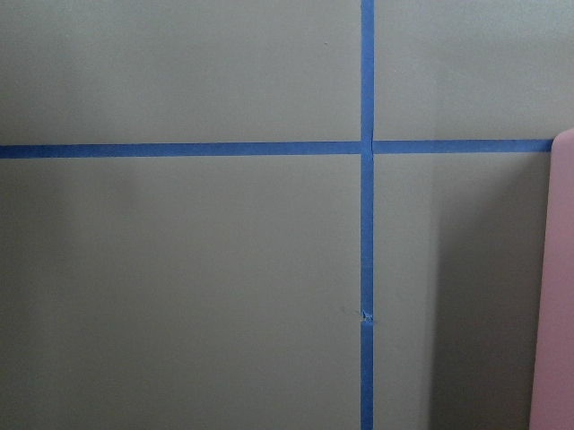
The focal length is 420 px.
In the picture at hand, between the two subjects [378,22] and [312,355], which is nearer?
[378,22]

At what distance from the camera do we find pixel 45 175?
1.068 ft

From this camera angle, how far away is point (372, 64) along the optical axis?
319mm

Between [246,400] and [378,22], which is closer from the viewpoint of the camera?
[378,22]

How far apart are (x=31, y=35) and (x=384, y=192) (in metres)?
0.296

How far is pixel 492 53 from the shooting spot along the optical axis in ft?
1.042

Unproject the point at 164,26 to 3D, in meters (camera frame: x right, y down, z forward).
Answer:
(-0.093, -0.145, 0.316)

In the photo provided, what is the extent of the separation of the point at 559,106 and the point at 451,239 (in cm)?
13.1

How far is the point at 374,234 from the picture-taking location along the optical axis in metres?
0.330

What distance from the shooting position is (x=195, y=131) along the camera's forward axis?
32.3 centimetres

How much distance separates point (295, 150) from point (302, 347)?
158 millimetres

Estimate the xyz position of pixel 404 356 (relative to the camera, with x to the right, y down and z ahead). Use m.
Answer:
(0.094, 0.113, 0.338)

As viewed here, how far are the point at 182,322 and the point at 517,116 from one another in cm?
30.9

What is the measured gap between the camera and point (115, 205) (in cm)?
32.8

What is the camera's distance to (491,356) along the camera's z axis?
338 mm

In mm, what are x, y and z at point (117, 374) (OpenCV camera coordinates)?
(-139, 128, 339)

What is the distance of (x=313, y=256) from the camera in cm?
33.1

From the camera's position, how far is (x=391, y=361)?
338 millimetres

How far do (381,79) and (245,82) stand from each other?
0.343ft

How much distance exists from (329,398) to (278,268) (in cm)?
11.5

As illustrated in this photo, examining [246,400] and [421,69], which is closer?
[421,69]
